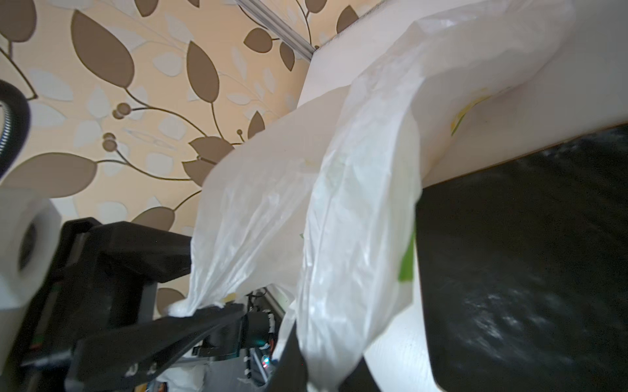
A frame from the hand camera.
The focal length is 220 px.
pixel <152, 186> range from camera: 586 mm
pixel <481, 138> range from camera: 260 mm
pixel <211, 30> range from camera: 616 mm
